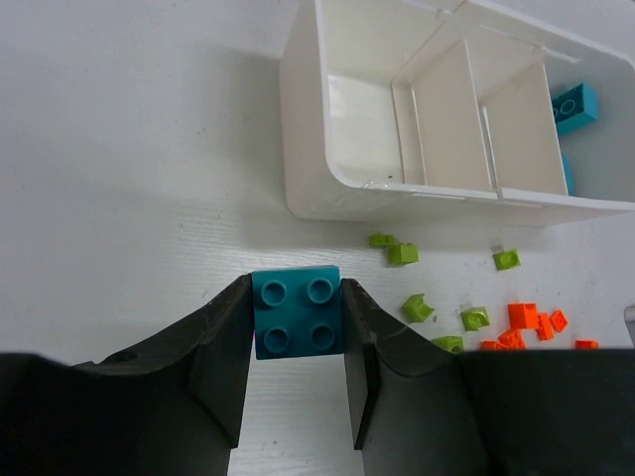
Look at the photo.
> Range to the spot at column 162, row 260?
23.4cm
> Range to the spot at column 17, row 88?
22.0cm
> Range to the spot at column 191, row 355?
7.5cm
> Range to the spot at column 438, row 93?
31.1cm
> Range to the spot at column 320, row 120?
19.5cm
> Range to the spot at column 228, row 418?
9.8cm
